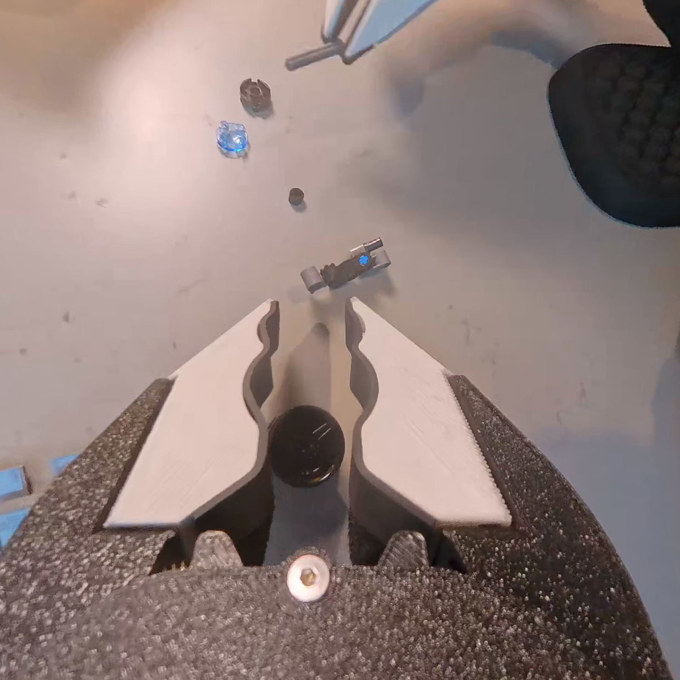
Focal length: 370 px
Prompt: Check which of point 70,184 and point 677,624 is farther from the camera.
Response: point 677,624

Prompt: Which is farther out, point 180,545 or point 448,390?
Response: point 448,390

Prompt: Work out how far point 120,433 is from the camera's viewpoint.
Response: 76 millimetres

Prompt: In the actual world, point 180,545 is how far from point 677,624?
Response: 249 millimetres

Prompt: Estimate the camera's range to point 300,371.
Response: 167 millimetres

